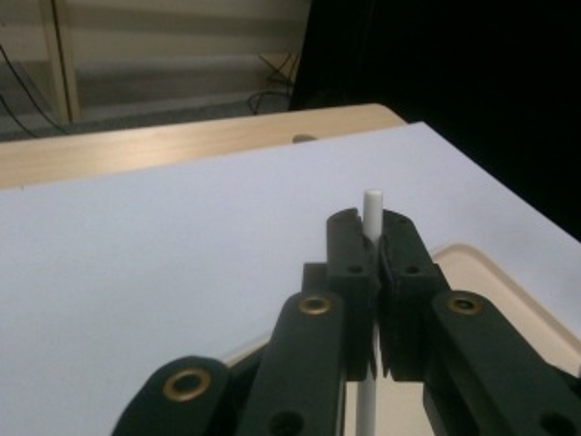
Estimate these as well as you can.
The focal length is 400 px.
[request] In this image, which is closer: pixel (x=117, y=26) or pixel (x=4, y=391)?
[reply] Pixel (x=4, y=391) is in front.
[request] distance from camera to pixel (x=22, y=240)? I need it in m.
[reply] Around 0.341 m.
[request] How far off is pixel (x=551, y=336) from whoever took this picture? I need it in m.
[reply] 0.389 m or so.
